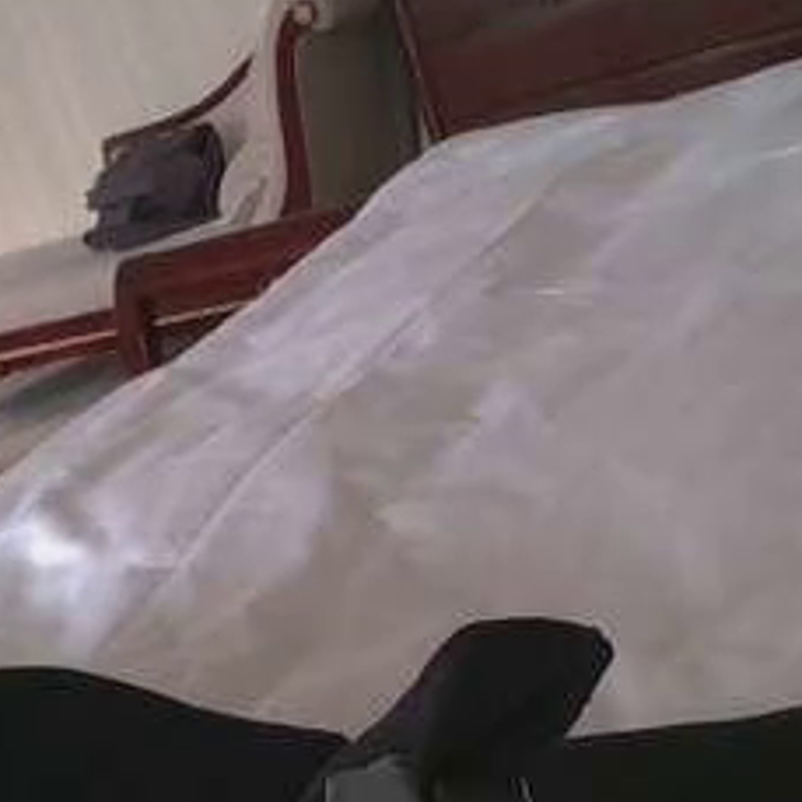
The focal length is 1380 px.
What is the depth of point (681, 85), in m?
3.040
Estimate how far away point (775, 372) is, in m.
0.680
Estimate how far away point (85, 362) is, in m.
4.282
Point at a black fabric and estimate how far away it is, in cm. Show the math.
Pixel: (152, 190)
Edges: (94, 209), (223, 165)
Size in the image = √((223 - 94)² + (209 - 165)²) = 136 px
Physical size ≈ 37.2 cm
Distance = focal length × physical size / size in the image = 1380 × 37.2 / 136 = 377.5 cm
